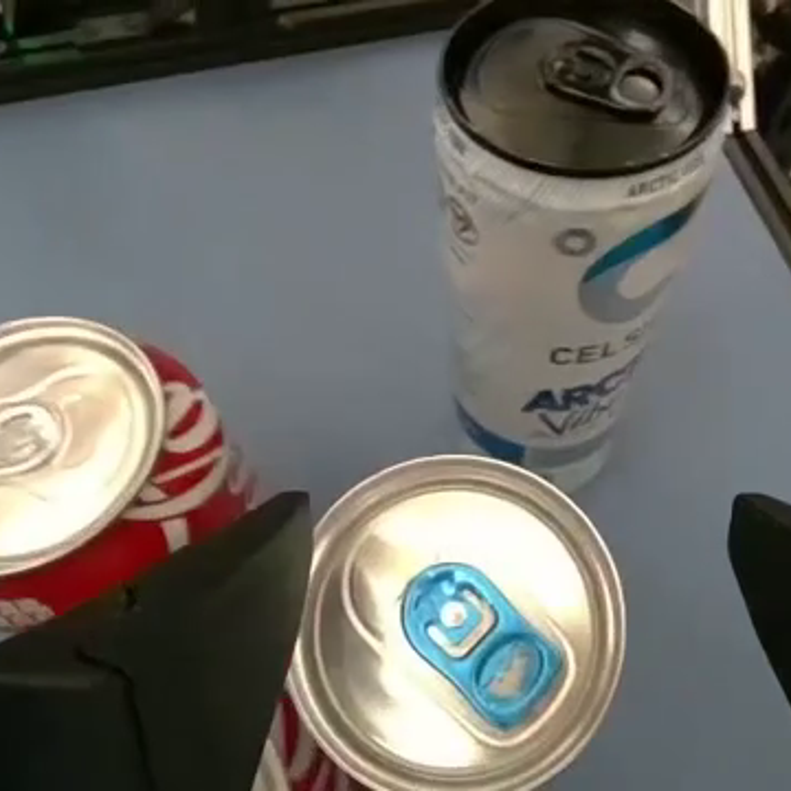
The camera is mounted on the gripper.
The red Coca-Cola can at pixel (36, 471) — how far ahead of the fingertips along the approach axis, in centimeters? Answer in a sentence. The approach-axis offset between the TCP and the red Coca-Cola can at pixel (36, 471) is 2.1 centimeters.
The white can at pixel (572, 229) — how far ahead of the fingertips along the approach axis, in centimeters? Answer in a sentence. The approach-axis offset between the TCP and the white can at pixel (572, 229) is 4.3 centimeters.
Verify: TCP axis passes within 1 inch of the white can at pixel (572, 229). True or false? False.
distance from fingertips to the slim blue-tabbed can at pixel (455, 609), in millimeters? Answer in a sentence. From the fingertips, the distance to the slim blue-tabbed can at pixel (455, 609) comes to 19 millimeters.
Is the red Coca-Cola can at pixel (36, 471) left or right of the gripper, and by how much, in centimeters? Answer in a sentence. Relative to the jaws, the side-to-side position of the red Coca-Cola can at pixel (36, 471) is 8.8 centimeters to the left.
